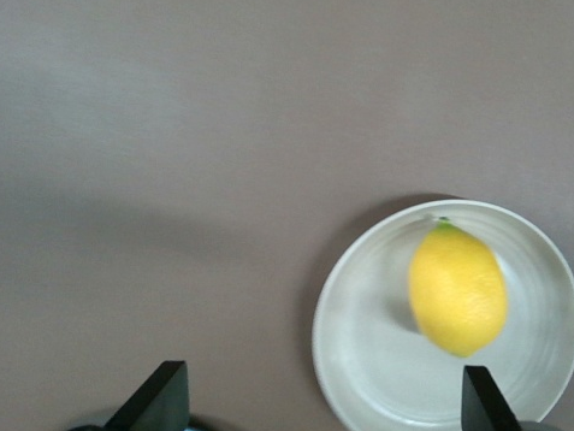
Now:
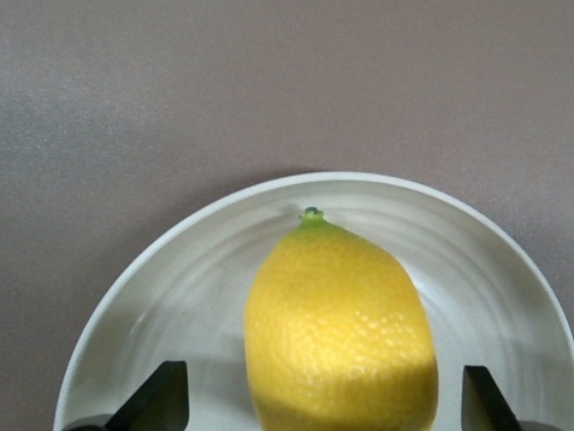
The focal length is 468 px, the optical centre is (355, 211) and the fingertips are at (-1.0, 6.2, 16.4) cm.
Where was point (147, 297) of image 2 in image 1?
[355, 261]
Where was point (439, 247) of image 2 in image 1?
[507, 240]
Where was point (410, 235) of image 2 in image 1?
[492, 232]
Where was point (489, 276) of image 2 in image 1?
[533, 258]
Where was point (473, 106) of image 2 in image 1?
[529, 160]
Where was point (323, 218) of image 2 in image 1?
[449, 222]
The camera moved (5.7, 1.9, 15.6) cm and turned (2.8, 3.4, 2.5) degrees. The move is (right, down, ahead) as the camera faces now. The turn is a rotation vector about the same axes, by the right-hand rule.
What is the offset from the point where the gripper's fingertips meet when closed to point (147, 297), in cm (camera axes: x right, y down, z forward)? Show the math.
Match in image 1: (355, 261)
Lens distortion: small
With the camera's turn undone = (355, 261) rotated by (-2.8, -3.4, -2.5) degrees = (330, 285)
Disparity in x = 330 − 147 = 183 px
Pixels from centre = 330 − 355 = -25 px
Depth = (focal length × move right − pixels from centre × move ahead) / disparity = (468 × 5.7 − (-25) × 15.6) / 183 = (2667.6 − (-390)) / 183 = 3057.6 / 183 = 16.7 cm
Right of the camera = (x − centre x) × depth / focal length = (147 − 355) × 16.7 / 468 = -7.4 cm
Down from the camera = (y − centre y) × depth / focal length = (297 − 211) × 16.7 / 468 = 3.1 cm
From the fingertips = (right, down, depth) − fingertips = (-7.4, 3.1, 16.7) − (-1.0, 6.2, 16.4) = (-6.4, -3.1, 0.3) cm
Would the fingertips close on that exact spot? no
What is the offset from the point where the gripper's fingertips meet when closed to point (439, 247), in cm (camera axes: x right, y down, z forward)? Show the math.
Match in image 1: (507, 240)
Lens distortion: small
With the camera's turn undone = (507, 240) rotated by (-2.8, -3.4, -2.5) degrees = (479, 256)
Disparity in x = 479 − 439 = 40 px
Pixels from centre = 479 − 355 = 124 px
Depth = (focal length × move right − pixels from centre × move ahead) / disparity = (468 × 5.7 − 124 × 15.6) / 40 = (2667.6 − 1934.4) / 40 = 733.2 / 40 = 18.3 cm
Right of the camera = (x − centre x) × depth / focal length = (439 − 355) × 18.3 / 468 = 3.3 cm
Down from the camera = (y − centre y) × depth / focal length = (247 − 211) × 18.3 / 468 = 1.4 cm
From the fingertips = (right, down, depth) − fingertips = (3.3, 1.4, 18.3) − (-1.0, 6.2, 16.4) = (4.3, -4.8, 1.9) cm
Would the fingertips close on that exact spot? no
